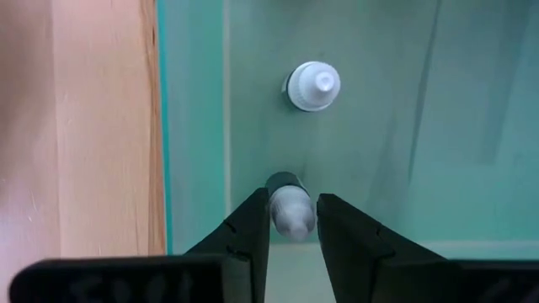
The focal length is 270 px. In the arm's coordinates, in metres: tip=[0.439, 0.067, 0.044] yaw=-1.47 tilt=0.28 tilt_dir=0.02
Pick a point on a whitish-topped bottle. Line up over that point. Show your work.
Whitish-topped bottle: at (291, 209)
Where the gripper would land: (297, 201)
Error right in the picture ≈ -0.003 m
Error up in the picture ≈ -0.001 m
Picture right, in the arm's axes = (cos(yaw), sin(yaw)) = (cos(-1.47), sin(-1.47)) = (0.101, -0.995)
Picture up, in the arm's axes = (-sin(yaw), cos(yaw)) = (0.995, 0.101)
Move = error right × picture right + error up × picture up = -0.003 × (0.101, -0.995) + (-0.001) × (0.995, 0.101) = (-0.001, 0.003) m
Target = tip + move = (0.439, 0.067) + (-0.001, 0.003) = (0.438, 0.070) m
Distance to move = √((-0.001)² + 0.003²) = 0.003 m
Lined up before the move (within 0.02 m)? 0.003 < 0.02, so yes
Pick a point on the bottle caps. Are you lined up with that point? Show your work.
Bottle caps: at (313, 86)
Where the gripper would land: (297, 201)
Error right in the picture ≈ 0.003 m
Error up in the picture ≈ 0.042 m
Picture right, in the arm's axes = (cos(yaw), sin(yaw)) = (cos(-1.47), sin(-1.47)) = (0.101, -0.995)
Picture up, in the arm's axes = (-sin(yaw), cos(yaw)) = (0.995, 0.101)
Move = error right × picture right + error up × picture up = 0.003 × (0.101, -0.995) + 0.042 × (0.995, 0.101) = (0.042, 0.001) m
Target = tip + move = (0.439, 0.067) + (0.042, 0.001) = (0.481, 0.068) m
Distance to move = √(0.042² + 0.001²) = 0.042 m
Lined up (within 0.02 m)? 0.042 ≥ 0.02, so no
